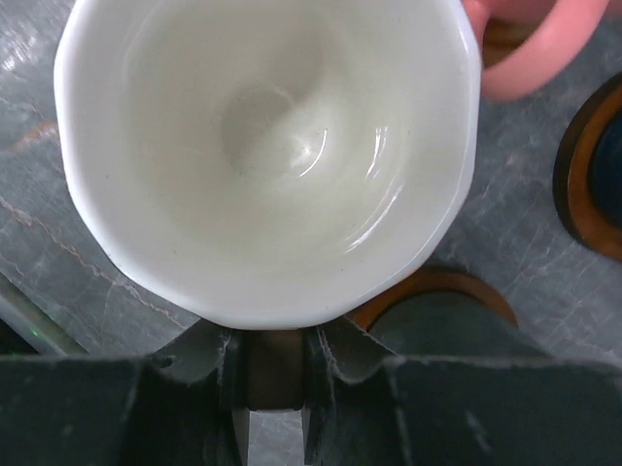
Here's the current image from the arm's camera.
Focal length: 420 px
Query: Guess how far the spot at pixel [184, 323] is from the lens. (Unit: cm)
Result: Maybe 22.9 centimetres.
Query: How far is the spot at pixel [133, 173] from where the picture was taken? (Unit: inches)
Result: The depth is 3.6 inches.
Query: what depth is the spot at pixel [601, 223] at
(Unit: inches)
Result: Around 9.2 inches.
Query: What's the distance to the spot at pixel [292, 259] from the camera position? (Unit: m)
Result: 0.102 metres or so.
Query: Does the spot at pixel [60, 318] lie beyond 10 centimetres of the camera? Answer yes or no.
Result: yes
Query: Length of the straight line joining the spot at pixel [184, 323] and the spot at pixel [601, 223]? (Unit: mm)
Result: Best guess: 232 millimetres.
